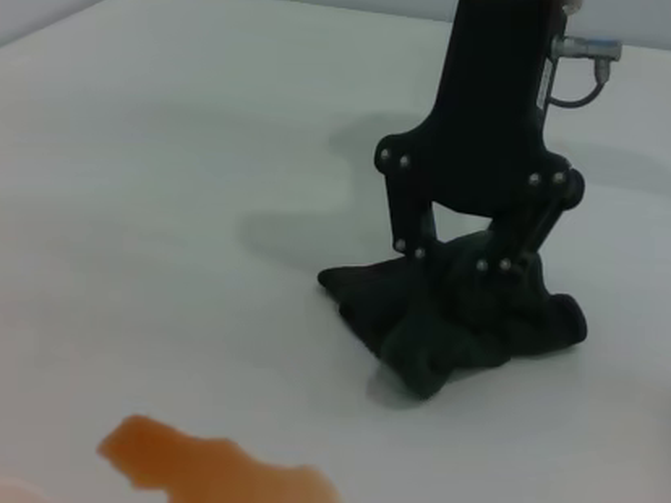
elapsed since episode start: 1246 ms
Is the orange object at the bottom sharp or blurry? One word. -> Blurry
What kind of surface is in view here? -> It's a plain, smooth white surface.
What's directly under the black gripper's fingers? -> a crumpled dark green cloth
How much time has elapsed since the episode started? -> 1246 ms have elapsed since the episode started.
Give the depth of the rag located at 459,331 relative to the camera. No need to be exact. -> 16 inches.
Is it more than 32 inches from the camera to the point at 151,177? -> No.
